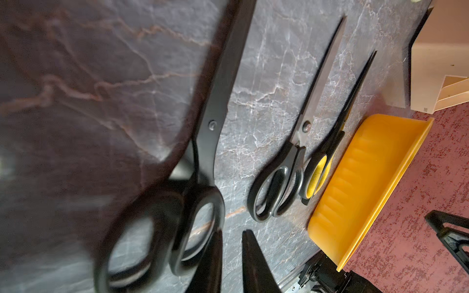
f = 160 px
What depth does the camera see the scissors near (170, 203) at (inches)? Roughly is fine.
Depth: 3 inches.

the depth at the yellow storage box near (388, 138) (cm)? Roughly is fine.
21 centimeters from the camera.

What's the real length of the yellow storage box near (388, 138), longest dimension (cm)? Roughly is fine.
Best guess, 21 centimeters.

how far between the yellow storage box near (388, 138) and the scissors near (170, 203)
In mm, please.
About 271 millimeters, straight-line.

